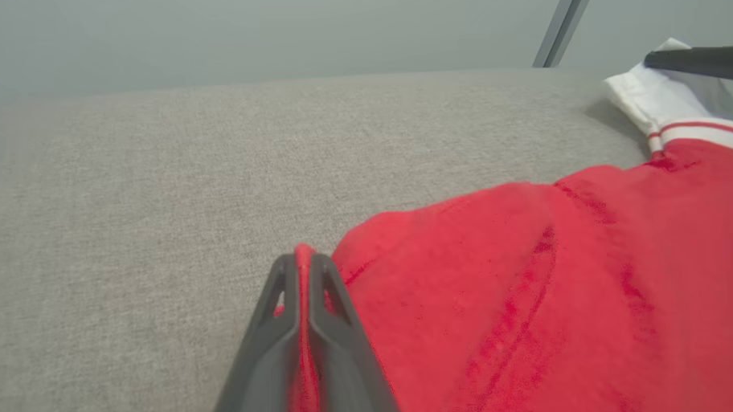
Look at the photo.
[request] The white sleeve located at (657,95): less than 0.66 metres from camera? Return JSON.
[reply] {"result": true}
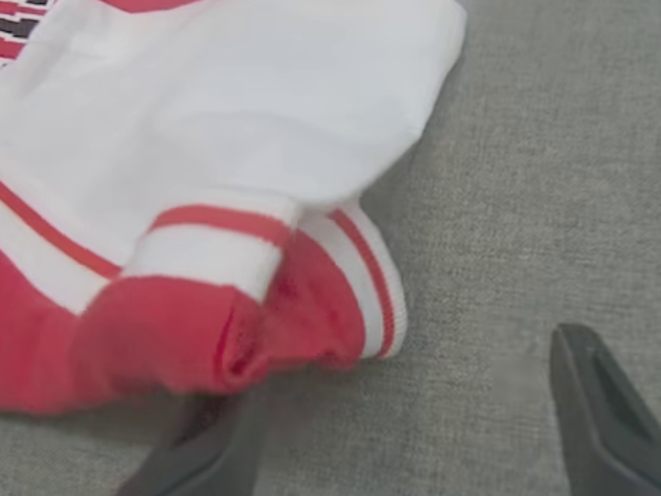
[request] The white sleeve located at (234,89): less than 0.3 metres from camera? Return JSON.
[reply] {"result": true}
